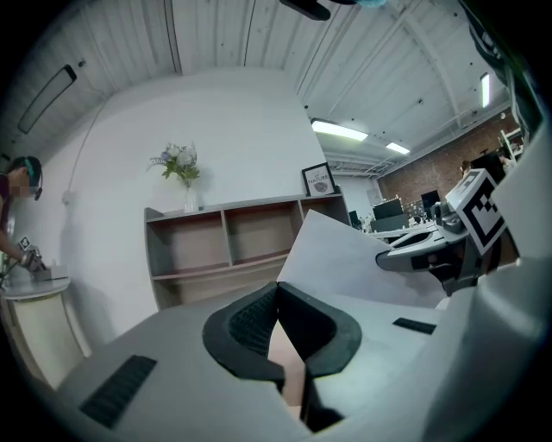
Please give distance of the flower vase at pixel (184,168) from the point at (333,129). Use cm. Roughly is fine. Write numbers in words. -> Two hundred twenty-one centimetres
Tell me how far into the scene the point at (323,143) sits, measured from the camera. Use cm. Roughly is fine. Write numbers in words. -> Two hundred seventy-nine centimetres
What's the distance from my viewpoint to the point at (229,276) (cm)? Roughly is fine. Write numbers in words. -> Fifty-five centimetres
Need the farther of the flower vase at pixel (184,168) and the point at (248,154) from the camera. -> The point at (248,154)
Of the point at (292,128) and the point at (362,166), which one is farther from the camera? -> The point at (362,166)
